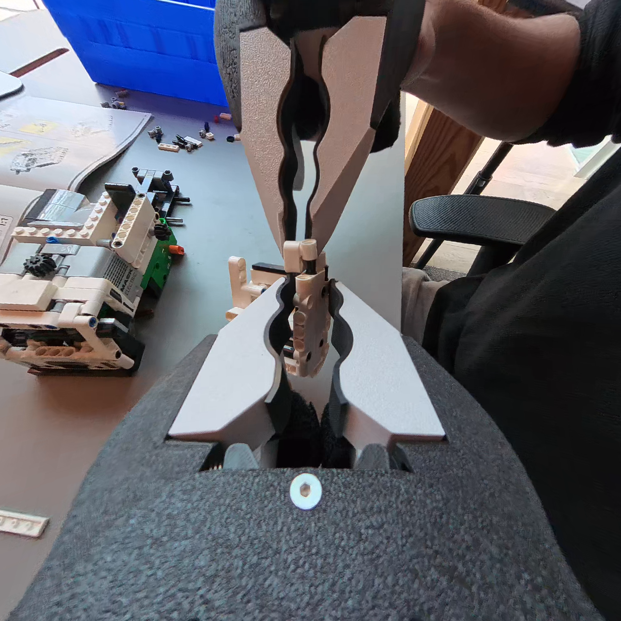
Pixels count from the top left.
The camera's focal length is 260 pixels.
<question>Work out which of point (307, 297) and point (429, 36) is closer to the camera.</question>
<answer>point (307, 297)</answer>
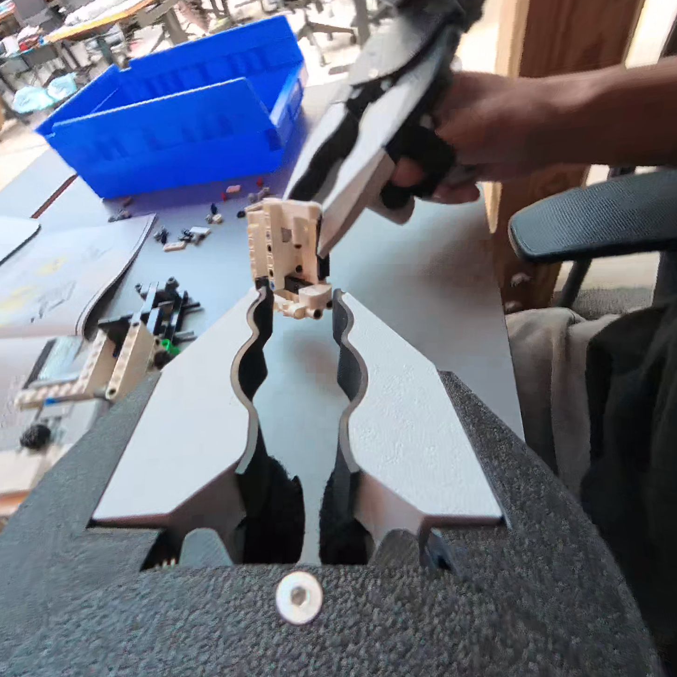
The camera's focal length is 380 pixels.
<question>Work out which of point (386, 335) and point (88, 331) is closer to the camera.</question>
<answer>point (386, 335)</answer>
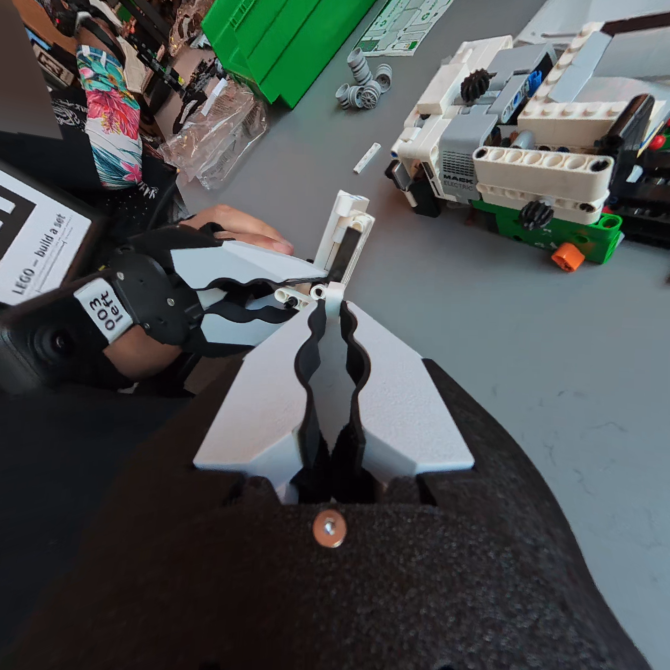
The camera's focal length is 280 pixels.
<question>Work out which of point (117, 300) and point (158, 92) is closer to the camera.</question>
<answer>point (117, 300)</answer>
